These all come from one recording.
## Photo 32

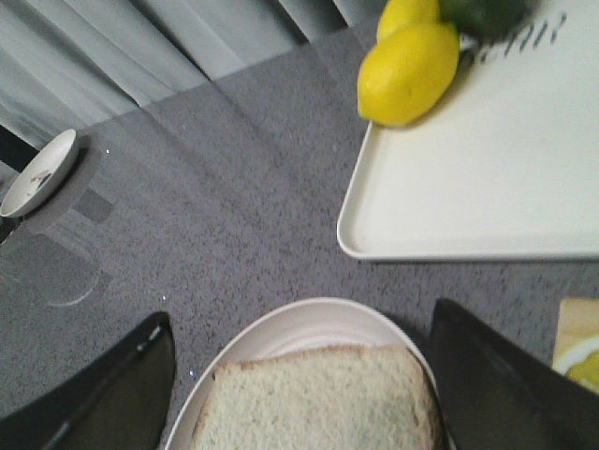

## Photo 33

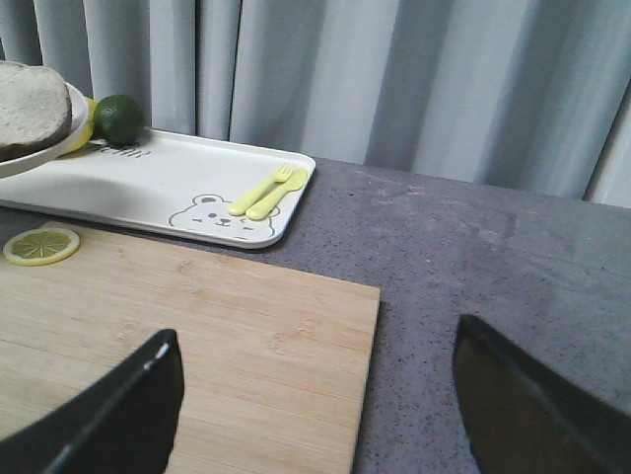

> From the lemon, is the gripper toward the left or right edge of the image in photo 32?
left
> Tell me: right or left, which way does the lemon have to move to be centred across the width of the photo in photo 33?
right
